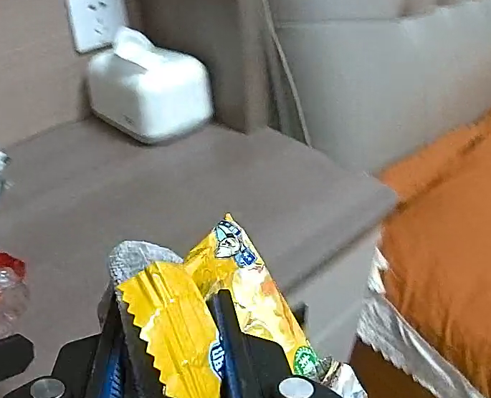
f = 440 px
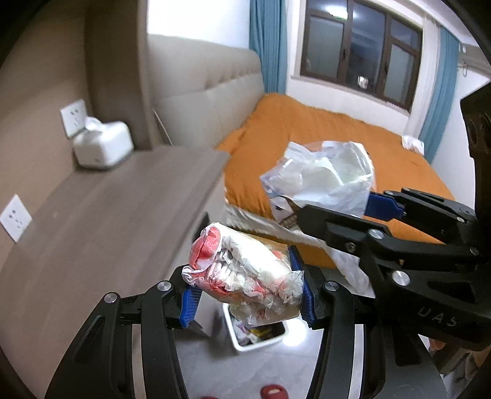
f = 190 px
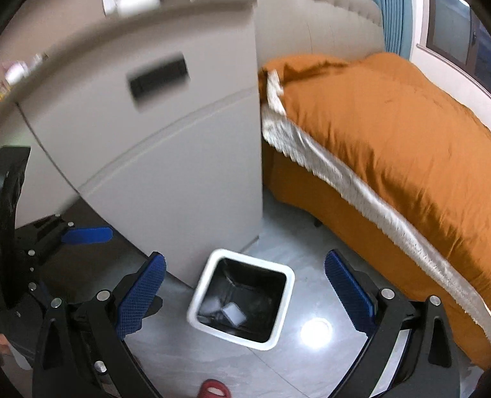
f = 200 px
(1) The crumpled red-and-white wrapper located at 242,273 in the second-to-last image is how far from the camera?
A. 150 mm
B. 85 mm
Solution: B. 85 mm
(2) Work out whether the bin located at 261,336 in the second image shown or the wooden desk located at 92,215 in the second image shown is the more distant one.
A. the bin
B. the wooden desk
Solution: A. the bin
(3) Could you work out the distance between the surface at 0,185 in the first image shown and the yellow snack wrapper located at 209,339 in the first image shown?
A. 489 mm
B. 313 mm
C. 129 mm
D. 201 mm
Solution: A. 489 mm
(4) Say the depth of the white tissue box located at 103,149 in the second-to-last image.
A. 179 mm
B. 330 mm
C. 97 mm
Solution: B. 330 mm
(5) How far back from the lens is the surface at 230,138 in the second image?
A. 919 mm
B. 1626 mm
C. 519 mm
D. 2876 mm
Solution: A. 919 mm
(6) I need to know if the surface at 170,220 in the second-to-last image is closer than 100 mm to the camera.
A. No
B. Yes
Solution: A. No
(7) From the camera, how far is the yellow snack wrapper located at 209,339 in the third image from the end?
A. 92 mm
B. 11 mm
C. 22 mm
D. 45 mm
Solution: A. 92 mm
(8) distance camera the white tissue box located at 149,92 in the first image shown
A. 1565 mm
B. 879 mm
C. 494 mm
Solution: C. 494 mm
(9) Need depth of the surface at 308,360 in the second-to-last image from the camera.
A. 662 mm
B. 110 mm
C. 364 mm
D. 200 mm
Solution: A. 662 mm
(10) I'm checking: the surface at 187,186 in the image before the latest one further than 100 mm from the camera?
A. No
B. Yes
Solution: B. Yes
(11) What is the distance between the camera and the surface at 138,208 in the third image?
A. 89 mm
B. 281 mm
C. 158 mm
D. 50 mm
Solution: B. 281 mm
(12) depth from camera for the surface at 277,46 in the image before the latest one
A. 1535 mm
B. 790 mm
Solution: A. 1535 mm
